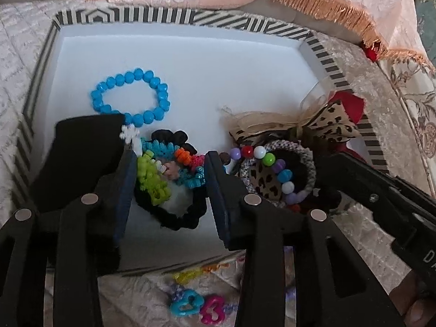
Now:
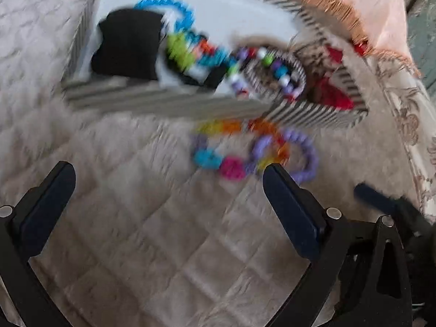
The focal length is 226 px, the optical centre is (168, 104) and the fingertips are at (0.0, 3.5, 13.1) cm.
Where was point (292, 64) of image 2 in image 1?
[301, 155]
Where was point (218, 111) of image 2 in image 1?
[193, 266]
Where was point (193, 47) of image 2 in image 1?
[166, 164]
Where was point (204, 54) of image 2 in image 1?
[182, 170]
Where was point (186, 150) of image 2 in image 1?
[162, 299]
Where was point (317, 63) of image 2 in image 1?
[333, 131]
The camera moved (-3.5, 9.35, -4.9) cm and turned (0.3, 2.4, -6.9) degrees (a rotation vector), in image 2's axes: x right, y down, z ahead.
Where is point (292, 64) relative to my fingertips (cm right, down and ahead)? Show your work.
Same point in image 1: (301, 155)
Lens distortion: too large to triangulate
Depth by eye ≈ 20.3 cm
Right of the camera ≈ 12.6 cm
Down from the camera ≈ -4.1 cm
Offset = (right, down, depth) - fingertips = (12.6, -4.1, 20.3) - (0.0, 3.5, 13.1) = (12.6, -7.6, 7.2) cm
Is that point where the fingertips would close? no
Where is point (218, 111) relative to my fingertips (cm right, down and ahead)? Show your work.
Same point in image 1: (193, 266)
Lens distortion: too large to triangulate
Depth by eye ≈ 16.0 cm
Right of the camera = (x - centre x) · depth / focal length = (218 - 168) · 16.0 / 226 = 3.5 cm
Down from the camera = (y - centre y) · depth / focal length = (111 - 104) · 16.0 / 226 = 0.5 cm
Offset = (right, down, depth) - fingertips = (3.5, 0.5, 16.0) - (0.0, 3.5, 13.1) = (3.5, -3.0, 2.9) cm
Is that point where the fingertips would close? no
